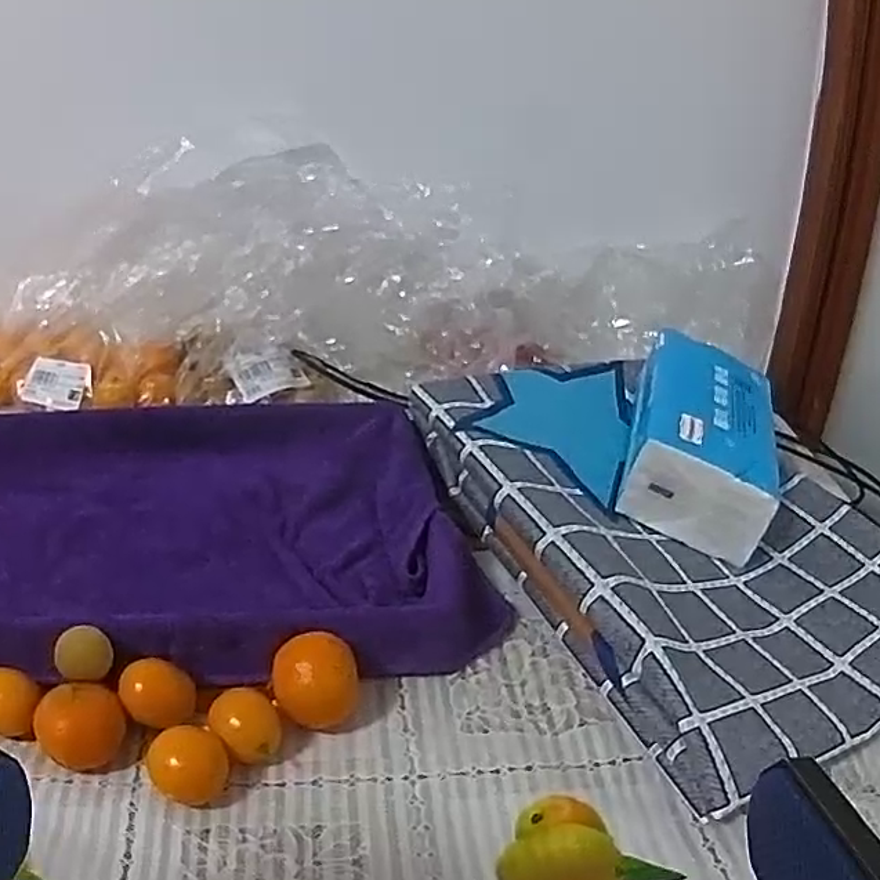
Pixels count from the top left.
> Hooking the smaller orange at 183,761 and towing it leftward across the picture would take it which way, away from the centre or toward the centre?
Away from the centre.
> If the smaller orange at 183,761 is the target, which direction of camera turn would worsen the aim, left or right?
Right.
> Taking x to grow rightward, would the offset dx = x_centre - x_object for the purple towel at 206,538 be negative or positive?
Positive.
